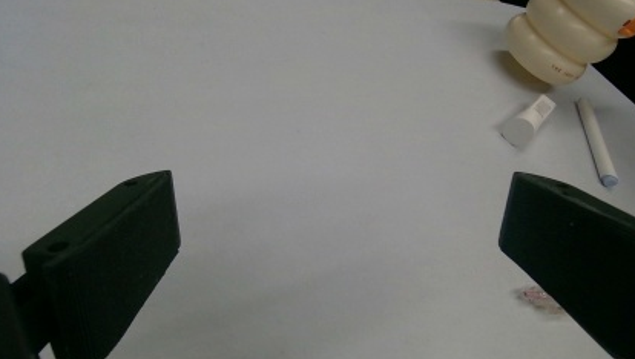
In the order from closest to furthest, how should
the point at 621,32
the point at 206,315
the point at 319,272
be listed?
the point at 206,315 < the point at 319,272 < the point at 621,32

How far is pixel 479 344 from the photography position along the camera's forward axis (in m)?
0.188

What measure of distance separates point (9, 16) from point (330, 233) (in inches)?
9.52

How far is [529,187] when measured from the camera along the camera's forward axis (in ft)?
0.274

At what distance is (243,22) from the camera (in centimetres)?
28.8

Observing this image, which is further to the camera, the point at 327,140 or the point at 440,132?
the point at 440,132

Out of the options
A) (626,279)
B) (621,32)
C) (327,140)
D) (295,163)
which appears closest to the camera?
(626,279)

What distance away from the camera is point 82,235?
61 millimetres

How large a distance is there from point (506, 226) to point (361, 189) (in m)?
0.135

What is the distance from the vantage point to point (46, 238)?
6.0 centimetres

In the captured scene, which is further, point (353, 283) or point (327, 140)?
point (327, 140)

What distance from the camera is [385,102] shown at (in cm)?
29.0

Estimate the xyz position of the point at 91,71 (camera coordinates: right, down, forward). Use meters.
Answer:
(-0.141, -0.067, 0.206)

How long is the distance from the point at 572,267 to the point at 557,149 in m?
0.334

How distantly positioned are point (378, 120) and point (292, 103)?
0.237 feet

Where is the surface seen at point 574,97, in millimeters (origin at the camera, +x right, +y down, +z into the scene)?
(336, -107, 431)

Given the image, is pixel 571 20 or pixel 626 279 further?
pixel 571 20

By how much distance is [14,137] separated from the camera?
0.167 m

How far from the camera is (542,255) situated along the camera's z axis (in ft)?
0.266

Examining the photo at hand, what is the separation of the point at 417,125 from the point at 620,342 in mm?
236

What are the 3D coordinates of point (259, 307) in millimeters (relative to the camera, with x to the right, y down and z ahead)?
(-28, 62, 161)

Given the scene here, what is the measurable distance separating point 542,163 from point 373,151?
7.35 inches

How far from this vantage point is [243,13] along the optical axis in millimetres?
296
